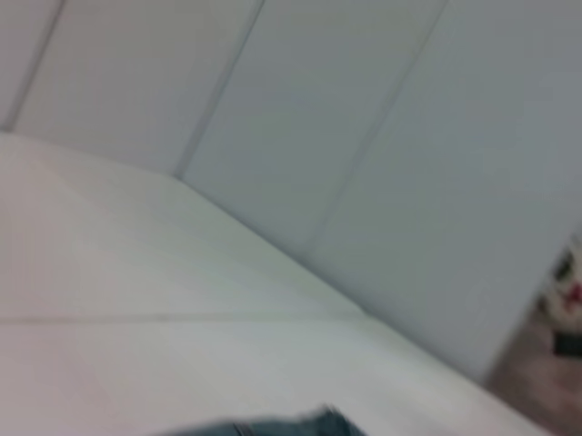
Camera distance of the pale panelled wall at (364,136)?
approximately 99.5 centimeters
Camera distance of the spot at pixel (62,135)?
approximately 96.5 centimeters
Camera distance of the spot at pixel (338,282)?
approximately 99.2 centimeters
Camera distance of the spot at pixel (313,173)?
approximately 104.5 centimeters
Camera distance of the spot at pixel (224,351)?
approximately 54.0 centimeters
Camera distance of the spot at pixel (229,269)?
approximately 79.5 centimeters
